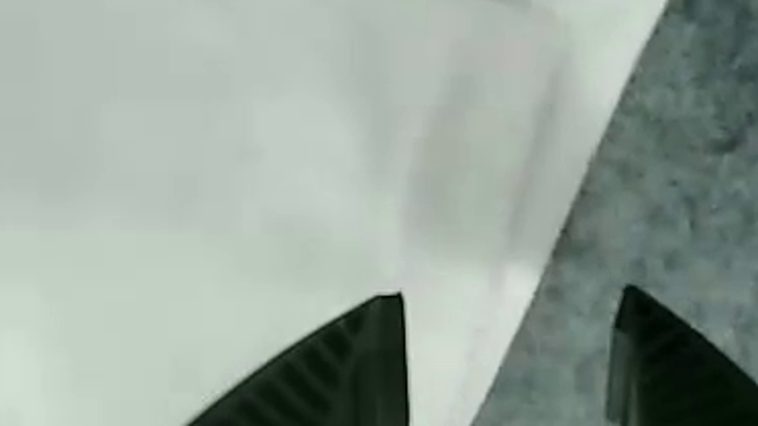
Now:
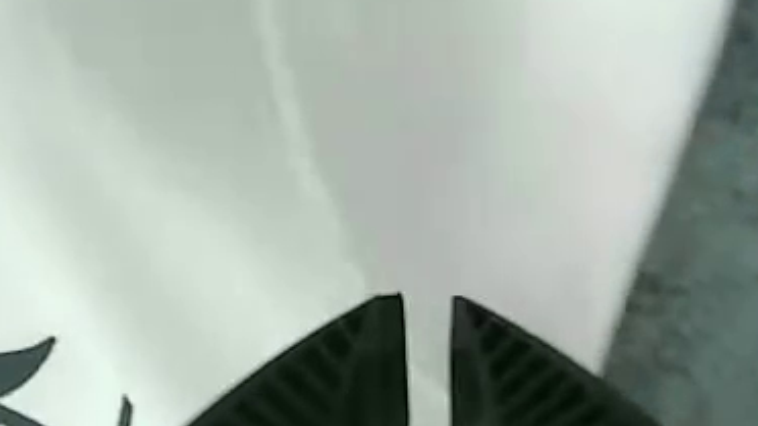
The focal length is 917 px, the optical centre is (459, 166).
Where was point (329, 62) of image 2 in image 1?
out of view
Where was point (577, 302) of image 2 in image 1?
[45, 401]
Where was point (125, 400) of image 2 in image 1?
out of view
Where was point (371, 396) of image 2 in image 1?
on the gripper
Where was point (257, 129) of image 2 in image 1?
out of view
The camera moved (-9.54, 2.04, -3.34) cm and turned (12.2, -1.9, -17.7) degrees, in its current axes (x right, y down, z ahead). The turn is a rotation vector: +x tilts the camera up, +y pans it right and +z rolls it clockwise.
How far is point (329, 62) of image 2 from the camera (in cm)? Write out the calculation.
In image 1: out of view, so can't triangulate
Depth ≈ 16.1 cm
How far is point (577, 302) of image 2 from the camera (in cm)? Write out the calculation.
In image 1: (45, 401)
Lens distortion: small
With the camera's turn undone = (45, 401) rotated by (-12.2, 1.9, 17.7) degrees = (-29, 470)
Parallax in x = -29 − 577 = -606 px
Pixels from centre = -29 − 459 = -488 px
Depth = (focal length × move right − pixels from centre × move ahead) / parallax = (917 × (-9.54) − (-488) × (-3.34)) / (-606) = (-8748.18 − 1629.92) / (-606) = -10378.1 / (-606) = 17.1 cm
